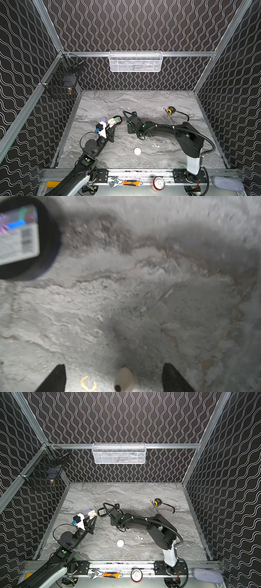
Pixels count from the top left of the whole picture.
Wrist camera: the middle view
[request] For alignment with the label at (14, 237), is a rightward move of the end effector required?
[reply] nope
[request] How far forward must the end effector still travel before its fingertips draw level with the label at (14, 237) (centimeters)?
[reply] roughly 8.9 cm
